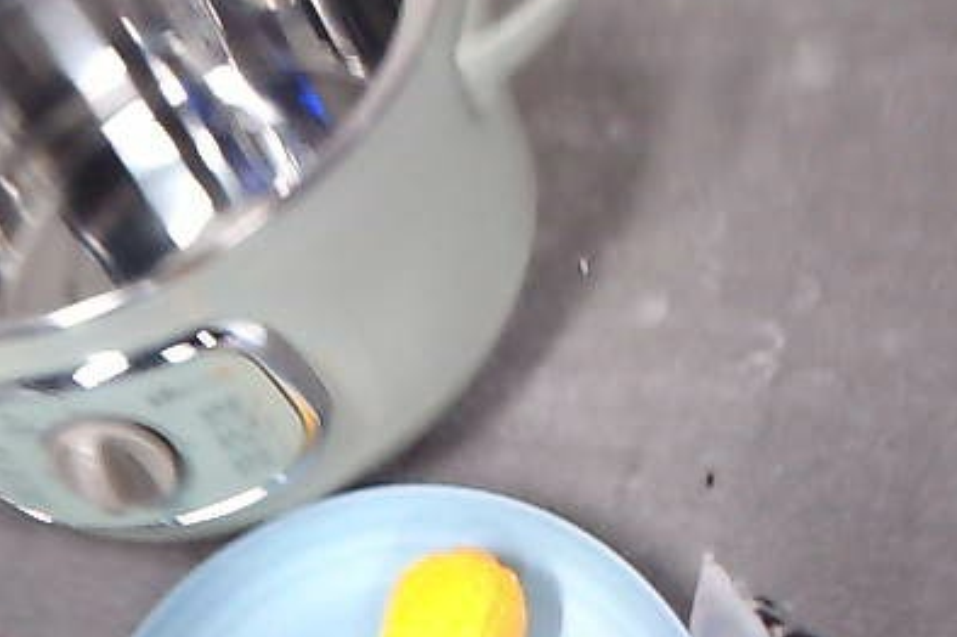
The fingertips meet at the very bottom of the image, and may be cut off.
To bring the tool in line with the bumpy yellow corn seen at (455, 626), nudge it right.
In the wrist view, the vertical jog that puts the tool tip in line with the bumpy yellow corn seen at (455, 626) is 98 mm down.
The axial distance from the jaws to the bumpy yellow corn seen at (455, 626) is 149 mm.
